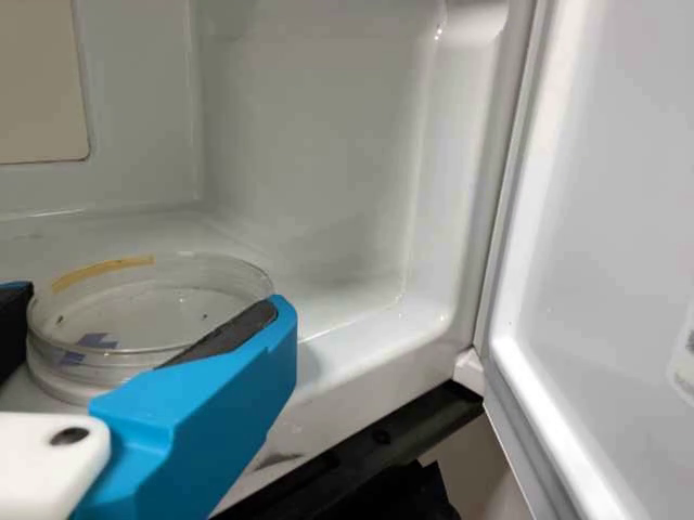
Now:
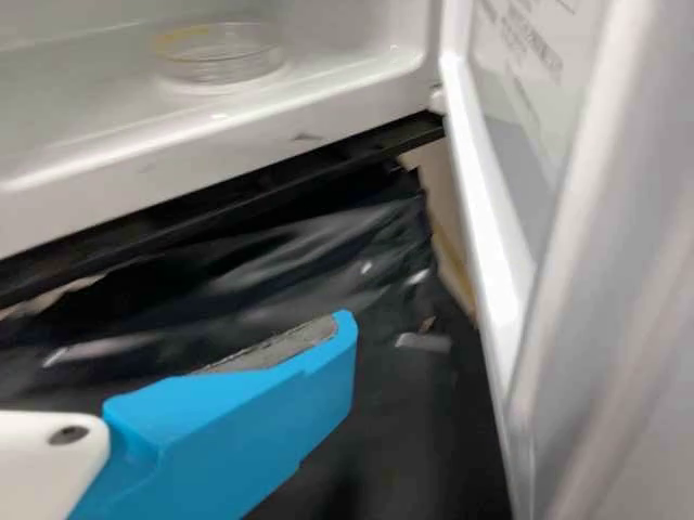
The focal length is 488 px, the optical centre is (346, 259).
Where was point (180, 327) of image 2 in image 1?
out of view
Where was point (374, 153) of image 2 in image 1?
[381, 462]
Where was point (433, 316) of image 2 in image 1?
out of view
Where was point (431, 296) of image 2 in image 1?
out of view
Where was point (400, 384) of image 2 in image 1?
out of view
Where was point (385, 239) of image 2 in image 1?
out of view
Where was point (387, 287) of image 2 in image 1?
out of view
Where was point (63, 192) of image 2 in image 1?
out of view
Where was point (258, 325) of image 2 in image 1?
out of view
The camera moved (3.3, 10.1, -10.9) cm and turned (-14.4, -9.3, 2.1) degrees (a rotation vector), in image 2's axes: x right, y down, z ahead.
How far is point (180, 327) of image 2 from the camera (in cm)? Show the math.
In image 1: out of view, so can't triangulate
Depth by eye ≈ 29.8 cm
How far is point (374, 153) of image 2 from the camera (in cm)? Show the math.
In image 1: (381, 462)
Lens distortion: small
With the camera's turn undone = (381, 462) rotated by (14.4, 9.3, -2.1) degrees = (462, 329)
Shift in y = 329 − 153 = 176 px
Pixels from centre = 329 − 259 = 70 px
Depth = (focal length × move down − pixels from centre × move ahead) / shift = (488 × 10.1 − 70 × (-10.9)) / 176 = (4928.8 − (-763)) / 176 = 5691.8 / 176 = 32.3 cm
